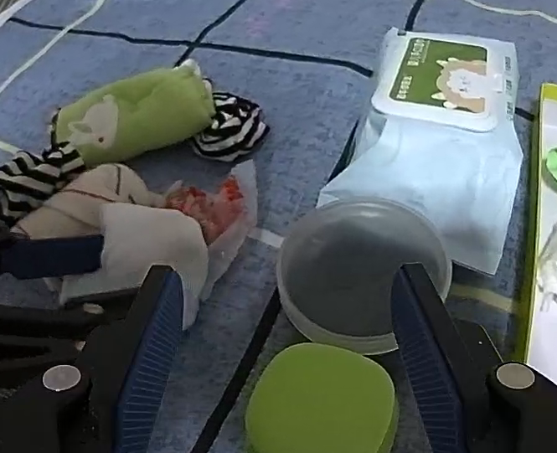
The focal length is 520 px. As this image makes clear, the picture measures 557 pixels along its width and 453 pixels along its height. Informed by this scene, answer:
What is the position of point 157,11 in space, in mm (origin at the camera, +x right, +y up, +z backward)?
(-121, 210, -469)

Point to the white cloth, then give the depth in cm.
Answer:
[152,245], 23.1 cm

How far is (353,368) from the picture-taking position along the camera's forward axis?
0.175 m

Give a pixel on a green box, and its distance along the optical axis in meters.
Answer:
[319, 421], 0.164 meters

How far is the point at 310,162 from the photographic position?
315mm

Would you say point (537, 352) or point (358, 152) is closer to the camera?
point (537, 352)

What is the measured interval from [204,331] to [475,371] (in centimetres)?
18.7

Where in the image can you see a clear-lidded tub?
(361,279)

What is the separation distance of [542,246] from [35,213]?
27.3cm

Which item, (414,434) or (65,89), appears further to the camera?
(65,89)

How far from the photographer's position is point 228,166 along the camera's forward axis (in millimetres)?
323

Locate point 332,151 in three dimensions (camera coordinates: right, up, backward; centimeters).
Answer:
(3.4, 4.7, -32.1)

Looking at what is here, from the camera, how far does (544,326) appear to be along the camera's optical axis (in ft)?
0.754

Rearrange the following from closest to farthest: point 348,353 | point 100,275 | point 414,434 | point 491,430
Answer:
point 491,430, point 348,353, point 414,434, point 100,275

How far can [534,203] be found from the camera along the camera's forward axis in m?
0.253

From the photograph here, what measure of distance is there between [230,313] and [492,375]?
190mm

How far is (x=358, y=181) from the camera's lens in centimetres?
24.4

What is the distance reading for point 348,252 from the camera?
21.3cm

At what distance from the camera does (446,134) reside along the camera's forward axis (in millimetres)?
227

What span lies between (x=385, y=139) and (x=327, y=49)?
0.187 m
